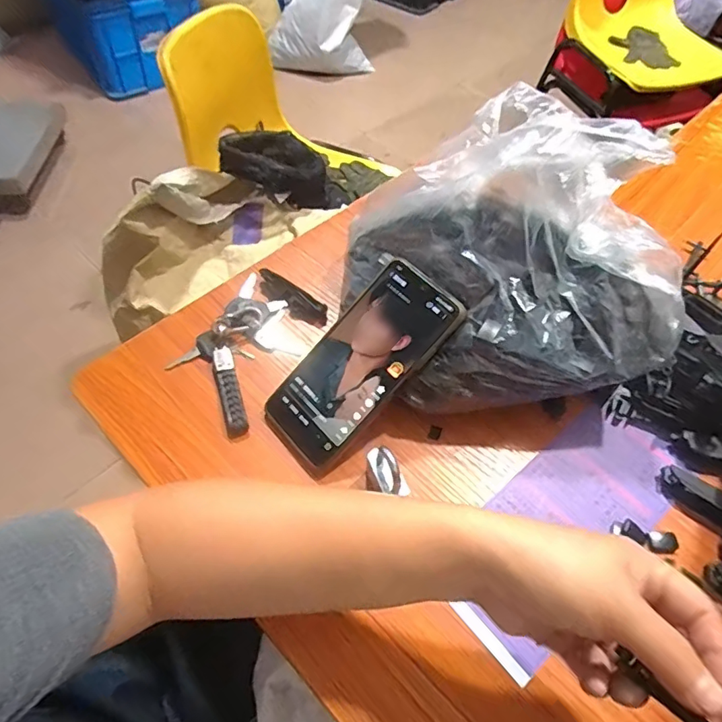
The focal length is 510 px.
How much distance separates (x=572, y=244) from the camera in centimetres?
35.8

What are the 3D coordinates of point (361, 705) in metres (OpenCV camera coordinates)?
(0.000, 0.213, 0.313)

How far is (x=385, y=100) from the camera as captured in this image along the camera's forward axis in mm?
1931

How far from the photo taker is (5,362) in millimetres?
1135

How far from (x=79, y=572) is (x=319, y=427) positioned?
0.19 meters

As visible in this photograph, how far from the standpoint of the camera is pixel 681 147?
683mm

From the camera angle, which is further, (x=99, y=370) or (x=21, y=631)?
(x=99, y=370)

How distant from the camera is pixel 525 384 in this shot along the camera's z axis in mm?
390

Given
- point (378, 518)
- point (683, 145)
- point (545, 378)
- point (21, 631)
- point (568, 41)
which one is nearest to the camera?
point (21, 631)

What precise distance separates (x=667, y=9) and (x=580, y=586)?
67.24 inches

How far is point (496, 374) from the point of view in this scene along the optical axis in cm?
38.3

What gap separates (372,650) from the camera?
0.33 meters

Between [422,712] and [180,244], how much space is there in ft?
2.53

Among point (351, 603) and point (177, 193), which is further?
point (177, 193)

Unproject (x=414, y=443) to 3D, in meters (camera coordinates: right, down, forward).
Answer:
(0.044, 0.067, 0.412)

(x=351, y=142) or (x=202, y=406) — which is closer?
(x=202, y=406)

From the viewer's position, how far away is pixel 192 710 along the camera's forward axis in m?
0.43

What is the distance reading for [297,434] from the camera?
401mm

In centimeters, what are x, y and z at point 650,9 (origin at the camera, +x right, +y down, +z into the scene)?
(77.9, -94.3, 136.1)

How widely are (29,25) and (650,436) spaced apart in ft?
8.71

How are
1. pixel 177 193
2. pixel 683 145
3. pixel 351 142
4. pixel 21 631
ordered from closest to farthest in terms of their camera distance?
1. pixel 21 631
2. pixel 683 145
3. pixel 177 193
4. pixel 351 142

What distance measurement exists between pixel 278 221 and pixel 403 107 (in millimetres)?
1268

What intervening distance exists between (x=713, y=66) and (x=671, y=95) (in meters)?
0.10
